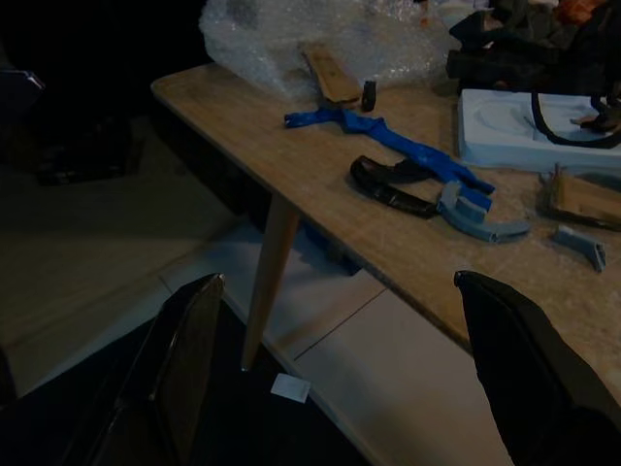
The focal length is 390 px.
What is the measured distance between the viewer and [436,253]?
256 millimetres

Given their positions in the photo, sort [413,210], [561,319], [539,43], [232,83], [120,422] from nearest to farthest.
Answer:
[120,422] < [561,319] < [413,210] < [539,43] < [232,83]

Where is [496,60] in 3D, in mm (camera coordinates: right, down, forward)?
(187, -164, 391)

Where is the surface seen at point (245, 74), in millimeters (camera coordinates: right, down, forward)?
(-71, -175, 456)

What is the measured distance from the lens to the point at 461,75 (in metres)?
0.41

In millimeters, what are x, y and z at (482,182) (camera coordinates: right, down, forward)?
(135, -34, 304)

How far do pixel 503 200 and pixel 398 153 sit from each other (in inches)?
3.78

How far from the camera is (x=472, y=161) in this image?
329 millimetres

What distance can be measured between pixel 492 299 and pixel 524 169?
0.891 feet

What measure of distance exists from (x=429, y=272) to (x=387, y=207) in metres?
0.07

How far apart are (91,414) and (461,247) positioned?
239 millimetres

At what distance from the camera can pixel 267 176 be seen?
33.1 centimetres

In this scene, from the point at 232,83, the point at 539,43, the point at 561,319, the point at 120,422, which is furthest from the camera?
the point at 232,83

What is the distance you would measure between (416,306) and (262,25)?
0.36 m

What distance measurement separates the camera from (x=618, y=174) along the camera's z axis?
11.74 inches

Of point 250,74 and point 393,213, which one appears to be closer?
point 393,213

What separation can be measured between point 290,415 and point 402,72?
2.535ft

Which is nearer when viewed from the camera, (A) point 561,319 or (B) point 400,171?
(A) point 561,319

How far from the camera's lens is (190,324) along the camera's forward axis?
0.276ft

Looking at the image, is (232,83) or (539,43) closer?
(539,43)

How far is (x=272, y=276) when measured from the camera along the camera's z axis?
65.5 cm

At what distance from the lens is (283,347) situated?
3.429 feet

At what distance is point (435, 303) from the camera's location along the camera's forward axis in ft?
0.75
